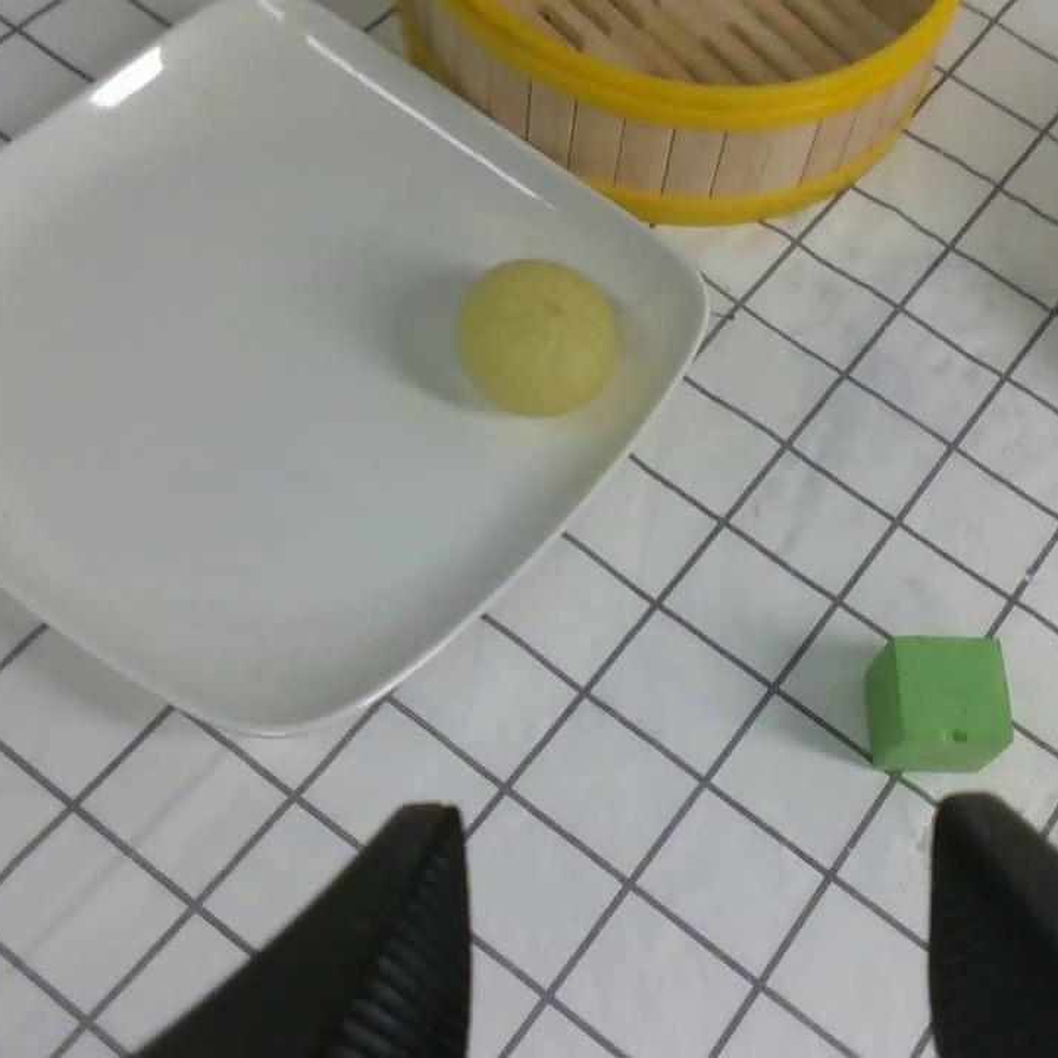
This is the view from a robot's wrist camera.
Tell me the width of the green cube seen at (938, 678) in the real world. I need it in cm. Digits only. 4.3
